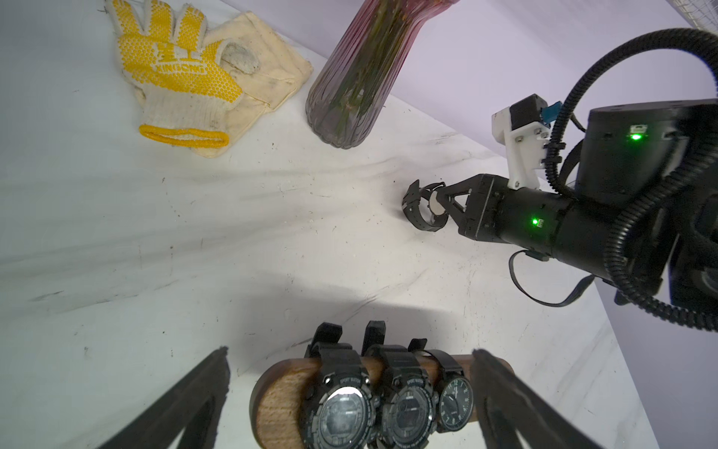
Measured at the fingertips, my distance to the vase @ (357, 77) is 298 mm.
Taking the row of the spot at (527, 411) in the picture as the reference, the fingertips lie above it.
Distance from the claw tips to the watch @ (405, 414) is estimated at 123 mm.
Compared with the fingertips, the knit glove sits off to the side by 177 mm left.
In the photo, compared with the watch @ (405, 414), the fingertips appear higher.
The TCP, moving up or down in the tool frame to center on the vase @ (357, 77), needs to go 96 mm up.
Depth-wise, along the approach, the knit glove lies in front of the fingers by 244 mm.
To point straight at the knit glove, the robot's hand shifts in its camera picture up.
